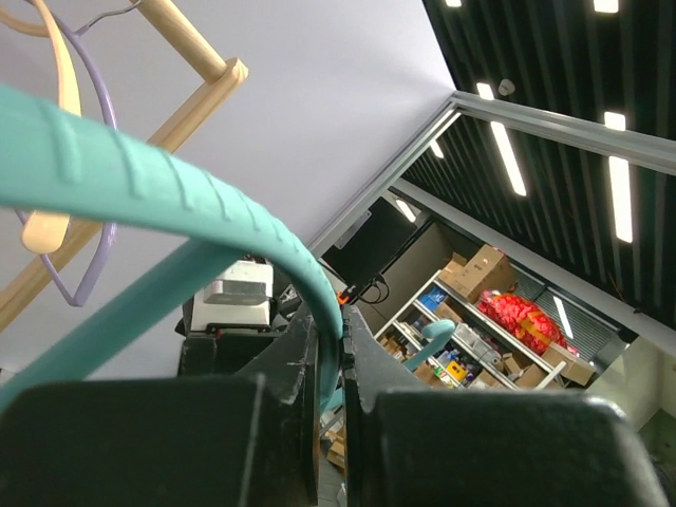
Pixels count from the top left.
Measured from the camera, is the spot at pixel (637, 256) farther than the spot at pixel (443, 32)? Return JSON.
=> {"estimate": true}
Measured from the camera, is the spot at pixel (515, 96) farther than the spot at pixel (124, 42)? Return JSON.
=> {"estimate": true}
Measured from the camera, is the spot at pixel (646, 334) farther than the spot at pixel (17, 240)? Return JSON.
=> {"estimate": true}
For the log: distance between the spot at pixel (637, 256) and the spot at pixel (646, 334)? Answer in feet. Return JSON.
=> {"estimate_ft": 2.8}
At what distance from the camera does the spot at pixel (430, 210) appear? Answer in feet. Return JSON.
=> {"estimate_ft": 15.8}
